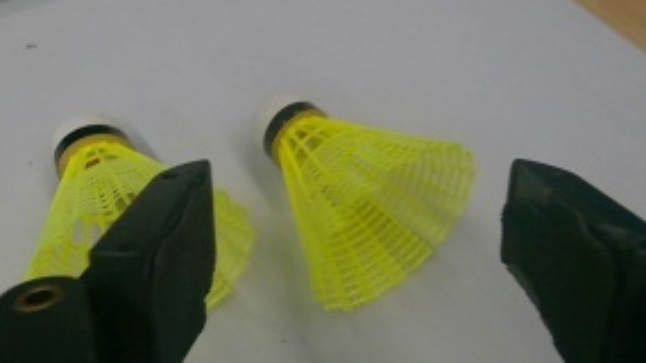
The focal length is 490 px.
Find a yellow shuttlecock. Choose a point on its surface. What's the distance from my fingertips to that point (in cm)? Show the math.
Where the fingertips would meet: at (355, 189), depth ≈ 11.2 cm
Yellow shuttlecock: at (375, 243), depth ≈ 17.8 cm
Ahead = object depth − fingertip depth = 17.8 − 11.2 = 6.6 cm
Right of the fingertips ≈ 1.2 cm
Down from the fingertips ≈ 2.3 cm
Straight-line distance = √(ahead² + right² + down²) = √(6.6² + 1.2² + 2.3²) = 7.1 cm
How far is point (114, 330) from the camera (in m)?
0.07
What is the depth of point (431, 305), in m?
0.17
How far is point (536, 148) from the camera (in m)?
0.22
